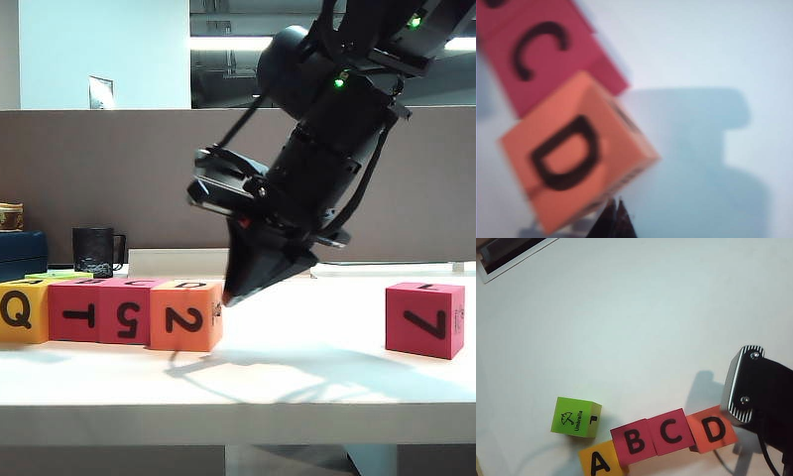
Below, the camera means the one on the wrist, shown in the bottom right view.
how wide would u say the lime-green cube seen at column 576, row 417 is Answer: 6.7 cm
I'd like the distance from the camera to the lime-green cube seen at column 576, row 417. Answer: 38.2 cm
